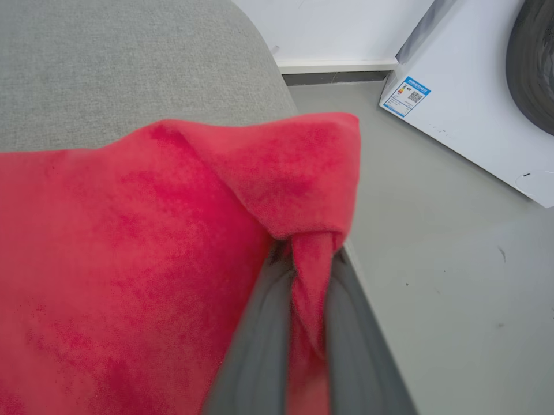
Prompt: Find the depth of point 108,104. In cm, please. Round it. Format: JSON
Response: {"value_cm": 19}

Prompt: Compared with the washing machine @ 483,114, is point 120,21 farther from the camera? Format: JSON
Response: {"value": false}

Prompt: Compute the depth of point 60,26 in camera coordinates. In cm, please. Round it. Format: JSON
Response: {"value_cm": 21}

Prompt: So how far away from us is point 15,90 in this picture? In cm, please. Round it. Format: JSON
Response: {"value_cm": 18}

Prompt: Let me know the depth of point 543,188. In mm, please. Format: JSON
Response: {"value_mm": 741}

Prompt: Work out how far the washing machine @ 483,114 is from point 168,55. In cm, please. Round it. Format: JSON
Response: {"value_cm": 72}

